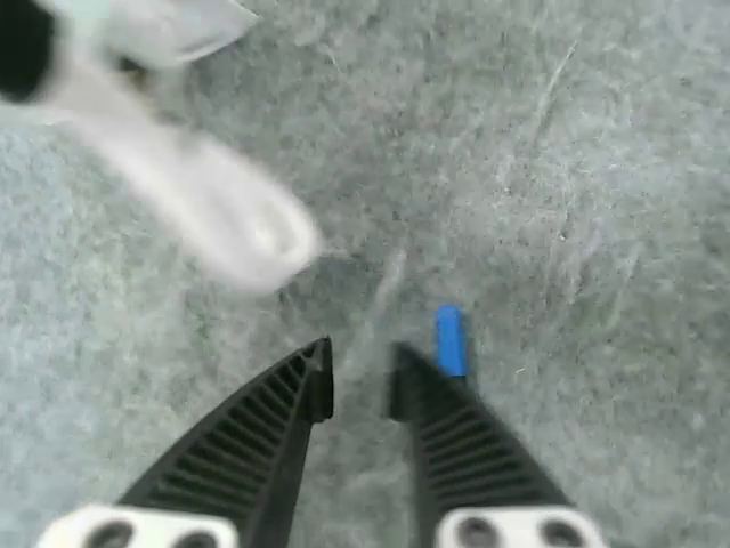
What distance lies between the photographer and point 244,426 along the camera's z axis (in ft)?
0.337

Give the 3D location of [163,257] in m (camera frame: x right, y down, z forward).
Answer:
(-0.096, -0.008, 0.233)

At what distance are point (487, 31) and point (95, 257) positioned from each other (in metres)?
0.200

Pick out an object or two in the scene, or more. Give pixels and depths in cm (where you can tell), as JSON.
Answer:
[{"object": "carpet", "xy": [593, 171], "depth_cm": 18.9}, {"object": "pen", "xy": [451, 340]}]

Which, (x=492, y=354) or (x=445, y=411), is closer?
(x=445, y=411)

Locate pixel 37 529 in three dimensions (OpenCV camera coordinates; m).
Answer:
(-0.154, 0.116, 0.232)

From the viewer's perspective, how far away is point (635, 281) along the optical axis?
0.181 meters

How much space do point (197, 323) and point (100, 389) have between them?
0.185 ft

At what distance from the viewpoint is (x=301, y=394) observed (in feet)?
0.379

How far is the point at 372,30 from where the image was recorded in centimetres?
21.9

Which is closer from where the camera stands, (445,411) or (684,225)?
(445,411)

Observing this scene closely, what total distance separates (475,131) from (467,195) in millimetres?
26

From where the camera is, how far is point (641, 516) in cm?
17.2

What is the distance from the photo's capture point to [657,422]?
17.5 centimetres

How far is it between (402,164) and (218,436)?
14.0 cm

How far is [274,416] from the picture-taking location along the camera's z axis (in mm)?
106

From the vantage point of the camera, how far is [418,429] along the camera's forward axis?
102mm

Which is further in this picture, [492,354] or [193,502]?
[492,354]
